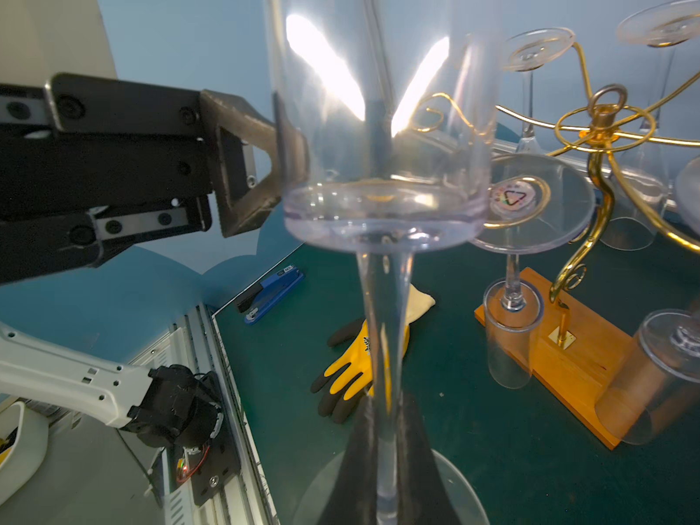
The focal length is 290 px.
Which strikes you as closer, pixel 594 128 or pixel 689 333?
pixel 689 333

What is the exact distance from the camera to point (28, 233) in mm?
119

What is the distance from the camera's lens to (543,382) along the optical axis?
0.373m

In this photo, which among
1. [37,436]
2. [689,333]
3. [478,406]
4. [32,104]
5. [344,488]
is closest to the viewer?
[344,488]

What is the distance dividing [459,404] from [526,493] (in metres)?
0.110

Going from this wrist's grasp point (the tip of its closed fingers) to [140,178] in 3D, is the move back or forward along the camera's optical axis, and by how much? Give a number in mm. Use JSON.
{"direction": "forward", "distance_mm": 43}

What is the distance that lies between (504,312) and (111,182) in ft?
0.812

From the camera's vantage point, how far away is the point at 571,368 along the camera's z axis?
14.26 inches

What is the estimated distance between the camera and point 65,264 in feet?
0.419

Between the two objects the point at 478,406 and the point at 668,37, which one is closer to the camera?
the point at 668,37

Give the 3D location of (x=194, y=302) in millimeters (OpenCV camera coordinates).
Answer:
(-384, 89, 789)

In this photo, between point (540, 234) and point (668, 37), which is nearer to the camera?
point (540, 234)

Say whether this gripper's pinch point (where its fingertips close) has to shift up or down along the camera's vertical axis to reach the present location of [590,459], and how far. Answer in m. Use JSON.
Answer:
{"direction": "down", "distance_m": 0.163}

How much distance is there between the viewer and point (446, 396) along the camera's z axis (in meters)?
0.425

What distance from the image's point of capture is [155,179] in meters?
0.144

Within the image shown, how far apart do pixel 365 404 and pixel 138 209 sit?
13.1 centimetres

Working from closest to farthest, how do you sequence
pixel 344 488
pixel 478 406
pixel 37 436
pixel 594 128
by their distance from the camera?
1. pixel 344 488
2. pixel 594 128
3. pixel 478 406
4. pixel 37 436

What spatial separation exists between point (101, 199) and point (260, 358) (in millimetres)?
524

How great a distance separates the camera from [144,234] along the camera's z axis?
14.6 centimetres

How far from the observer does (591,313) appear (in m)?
0.389

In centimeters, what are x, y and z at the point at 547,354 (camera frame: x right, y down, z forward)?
(27.0, 11.6, 38.3)

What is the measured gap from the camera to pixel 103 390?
16.30 inches

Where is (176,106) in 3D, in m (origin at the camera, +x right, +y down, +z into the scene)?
(-0.081, -0.069, 0.144)

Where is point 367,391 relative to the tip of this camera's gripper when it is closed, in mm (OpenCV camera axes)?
(20, 138, 366)

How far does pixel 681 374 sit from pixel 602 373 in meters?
0.225

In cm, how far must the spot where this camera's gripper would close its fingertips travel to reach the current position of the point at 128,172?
14.0

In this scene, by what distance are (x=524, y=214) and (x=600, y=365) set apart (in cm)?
34.3
